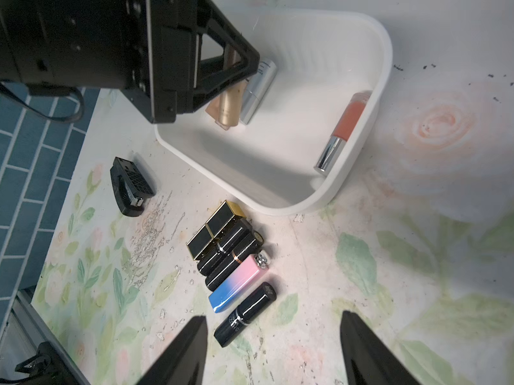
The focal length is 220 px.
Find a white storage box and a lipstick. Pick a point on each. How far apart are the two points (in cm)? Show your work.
White storage box: pixel (328, 49), depth ≈ 22.3 cm
Lipstick: pixel (262, 297), depth ≈ 21.0 cm
Difference in the image plane ≈ 24.2 cm
Depth difference = 22.3 - 21.0 = 1.3 cm
Total distance = √(difference in the image plane² + depth difference²) = √(24.2² + 1.3²) = 24.2 cm
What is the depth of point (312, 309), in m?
0.204
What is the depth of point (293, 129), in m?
0.251
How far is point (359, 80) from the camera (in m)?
0.226
